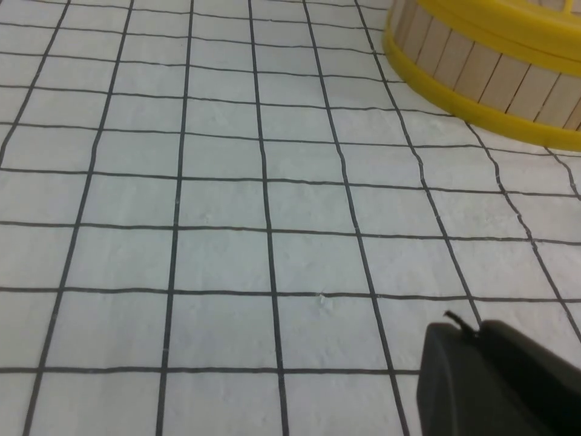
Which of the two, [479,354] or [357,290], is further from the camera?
[357,290]

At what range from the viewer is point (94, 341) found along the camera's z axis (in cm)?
21.9

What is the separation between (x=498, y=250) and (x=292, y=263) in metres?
0.112

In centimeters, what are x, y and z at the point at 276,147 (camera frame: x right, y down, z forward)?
(-0.8, -4.2, 32.7)

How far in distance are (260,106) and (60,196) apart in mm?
142

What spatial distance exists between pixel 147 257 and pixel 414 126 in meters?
0.202

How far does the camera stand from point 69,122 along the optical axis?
1.026 ft

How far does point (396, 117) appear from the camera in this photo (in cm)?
37.0

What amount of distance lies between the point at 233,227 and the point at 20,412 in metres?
0.126

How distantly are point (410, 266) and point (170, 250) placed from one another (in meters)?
0.119

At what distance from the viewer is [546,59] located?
33.6cm

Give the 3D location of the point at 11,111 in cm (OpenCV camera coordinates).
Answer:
(-16.2, -6.2, 31.1)

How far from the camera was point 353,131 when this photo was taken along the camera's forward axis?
352mm

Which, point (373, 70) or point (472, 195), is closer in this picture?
point (472, 195)

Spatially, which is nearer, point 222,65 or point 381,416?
point 381,416

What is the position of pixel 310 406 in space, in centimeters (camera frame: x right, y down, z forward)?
(0.8, 7.4, 21.6)

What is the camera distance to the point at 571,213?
0.328m

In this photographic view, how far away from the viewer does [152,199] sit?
281mm

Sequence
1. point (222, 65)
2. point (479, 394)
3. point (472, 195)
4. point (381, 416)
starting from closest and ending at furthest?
point (479, 394) → point (381, 416) → point (472, 195) → point (222, 65)

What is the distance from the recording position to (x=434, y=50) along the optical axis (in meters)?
0.375

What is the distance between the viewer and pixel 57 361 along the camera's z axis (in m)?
0.211

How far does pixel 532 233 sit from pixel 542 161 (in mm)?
73

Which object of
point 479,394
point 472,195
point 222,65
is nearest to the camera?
point 479,394
